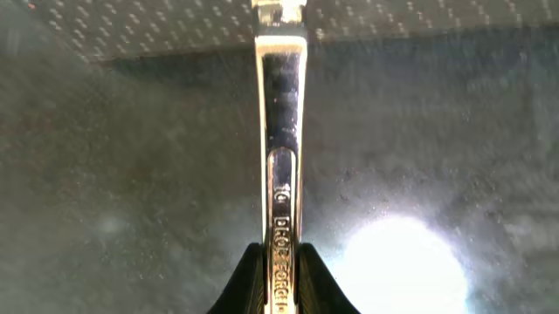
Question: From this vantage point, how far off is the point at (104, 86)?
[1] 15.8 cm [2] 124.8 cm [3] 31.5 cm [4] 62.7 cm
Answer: [3] 31.5 cm

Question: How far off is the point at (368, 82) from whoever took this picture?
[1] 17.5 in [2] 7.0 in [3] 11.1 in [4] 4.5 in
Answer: [3] 11.1 in

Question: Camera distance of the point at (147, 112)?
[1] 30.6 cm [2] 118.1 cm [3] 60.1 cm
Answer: [1] 30.6 cm

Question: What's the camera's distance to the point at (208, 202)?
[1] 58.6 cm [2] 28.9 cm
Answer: [2] 28.9 cm

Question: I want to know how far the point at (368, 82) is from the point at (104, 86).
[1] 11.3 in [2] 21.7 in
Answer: [1] 11.3 in

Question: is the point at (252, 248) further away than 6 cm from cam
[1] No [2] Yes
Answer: [2] Yes

